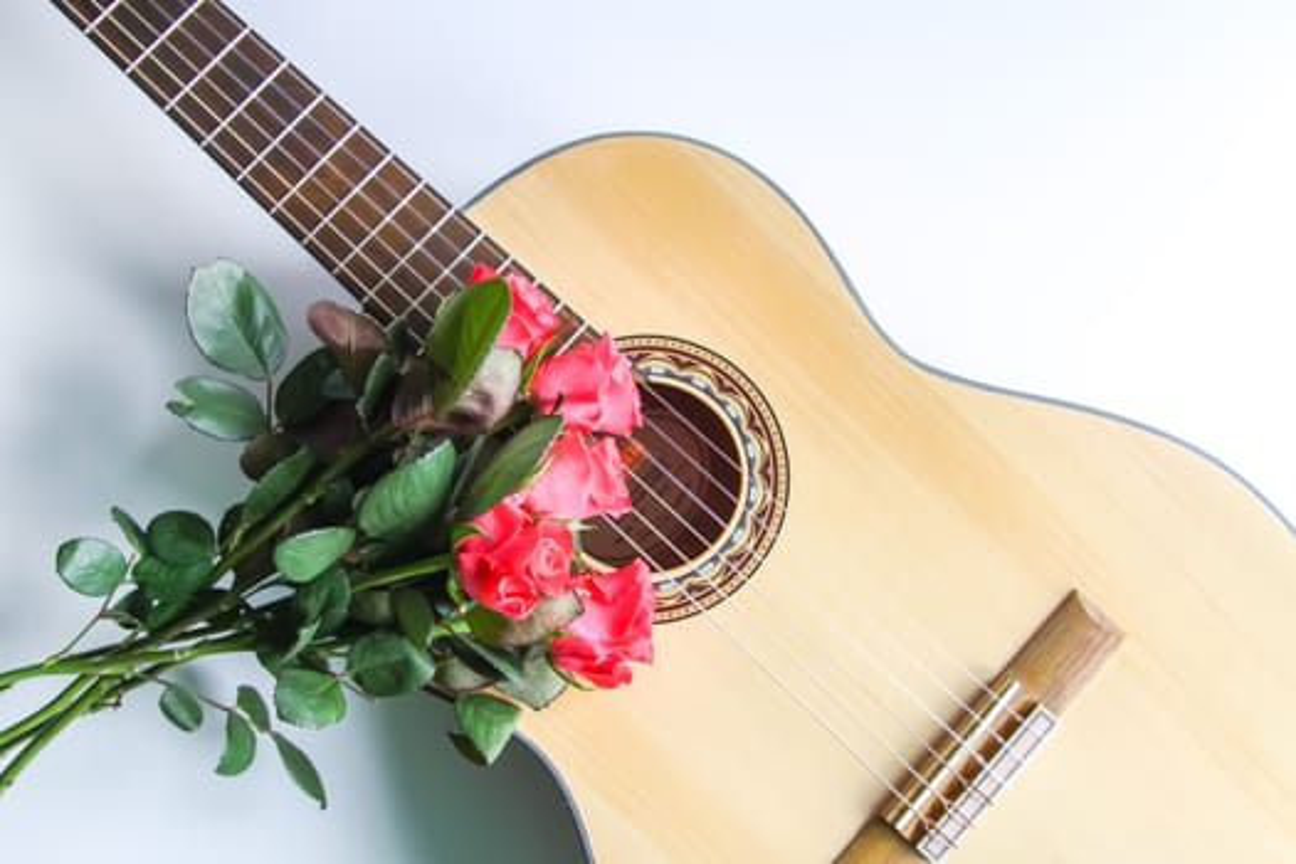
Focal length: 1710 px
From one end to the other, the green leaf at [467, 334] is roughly 2.1in.
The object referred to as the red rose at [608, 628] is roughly 2.0in long.
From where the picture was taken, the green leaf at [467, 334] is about 25.9in away.
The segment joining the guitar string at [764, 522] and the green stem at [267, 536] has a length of 9.6in.
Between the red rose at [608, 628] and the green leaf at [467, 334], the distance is 5.0in.
